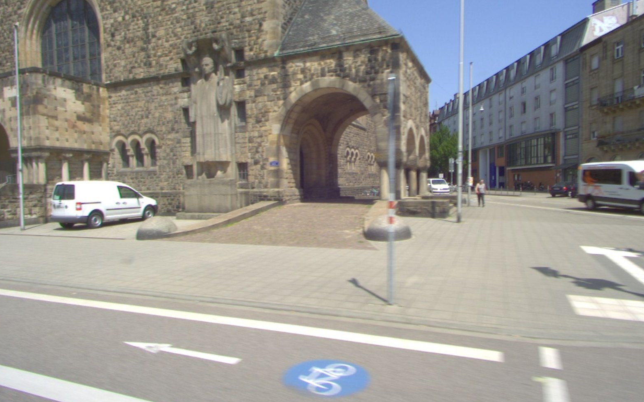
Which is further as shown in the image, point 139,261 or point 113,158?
point 113,158

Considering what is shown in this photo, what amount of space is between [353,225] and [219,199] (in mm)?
7807

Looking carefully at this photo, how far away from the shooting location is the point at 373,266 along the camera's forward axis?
7.86m

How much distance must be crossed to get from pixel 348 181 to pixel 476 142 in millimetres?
52488

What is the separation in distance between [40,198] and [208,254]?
45.0ft

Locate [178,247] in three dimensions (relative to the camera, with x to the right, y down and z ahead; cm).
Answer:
(-375, 118, 1057)

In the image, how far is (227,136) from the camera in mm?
18623

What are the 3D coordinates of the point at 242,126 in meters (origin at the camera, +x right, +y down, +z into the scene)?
(-3.60, -3.27, 18.42)

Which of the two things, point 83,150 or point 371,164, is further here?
point 371,164

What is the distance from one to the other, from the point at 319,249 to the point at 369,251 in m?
1.26

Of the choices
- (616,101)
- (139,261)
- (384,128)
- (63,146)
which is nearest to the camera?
(139,261)

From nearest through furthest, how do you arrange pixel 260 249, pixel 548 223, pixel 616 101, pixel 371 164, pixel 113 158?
pixel 260 249, pixel 548 223, pixel 113 158, pixel 371 164, pixel 616 101

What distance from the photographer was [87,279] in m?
7.38

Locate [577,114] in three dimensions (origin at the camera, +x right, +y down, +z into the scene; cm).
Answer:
(2965, -972, 4613)

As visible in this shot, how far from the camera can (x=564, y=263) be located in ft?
25.3

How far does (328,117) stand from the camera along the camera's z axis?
69.8ft

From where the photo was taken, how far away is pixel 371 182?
119 feet

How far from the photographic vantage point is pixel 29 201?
18.1m

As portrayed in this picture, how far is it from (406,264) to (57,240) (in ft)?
35.4

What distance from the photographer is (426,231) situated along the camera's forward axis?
11980 millimetres

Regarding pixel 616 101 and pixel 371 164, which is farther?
pixel 616 101

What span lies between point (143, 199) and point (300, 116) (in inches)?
315

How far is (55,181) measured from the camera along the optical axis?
19.4 metres
